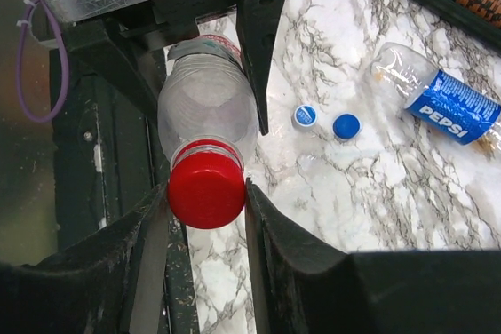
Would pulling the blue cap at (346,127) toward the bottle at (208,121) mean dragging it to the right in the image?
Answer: No.
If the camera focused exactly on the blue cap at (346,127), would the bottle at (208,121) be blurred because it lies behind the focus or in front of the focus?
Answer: In front of the focus.
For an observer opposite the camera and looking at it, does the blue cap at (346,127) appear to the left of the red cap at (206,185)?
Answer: Yes.
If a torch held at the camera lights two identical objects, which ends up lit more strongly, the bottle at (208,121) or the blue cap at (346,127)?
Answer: The bottle.
